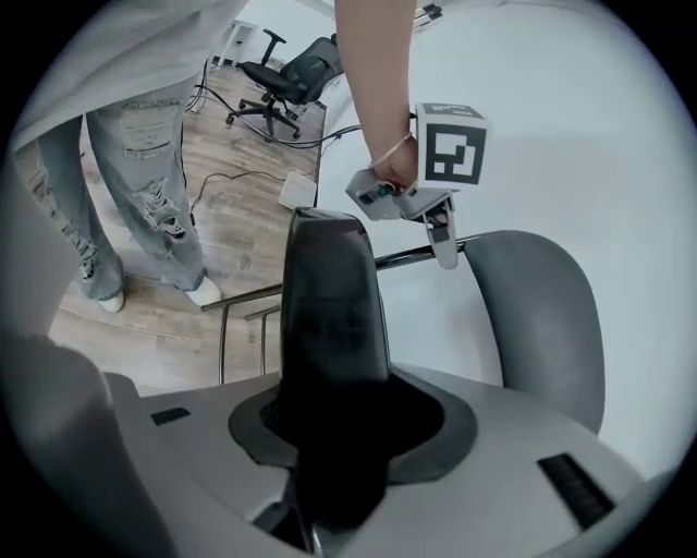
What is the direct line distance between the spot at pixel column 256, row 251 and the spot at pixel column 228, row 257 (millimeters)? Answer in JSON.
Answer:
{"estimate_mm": 138}
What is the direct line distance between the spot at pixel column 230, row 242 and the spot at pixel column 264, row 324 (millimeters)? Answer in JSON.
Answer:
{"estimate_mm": 412}
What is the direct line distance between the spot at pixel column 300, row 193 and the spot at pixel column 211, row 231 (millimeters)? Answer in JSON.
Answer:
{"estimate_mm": 585}
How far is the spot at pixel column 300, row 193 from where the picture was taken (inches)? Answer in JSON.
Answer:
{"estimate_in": 38.3}
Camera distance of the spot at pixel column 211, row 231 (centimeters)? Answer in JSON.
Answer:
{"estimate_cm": 61.0}
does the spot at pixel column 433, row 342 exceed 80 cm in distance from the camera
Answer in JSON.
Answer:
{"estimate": false}
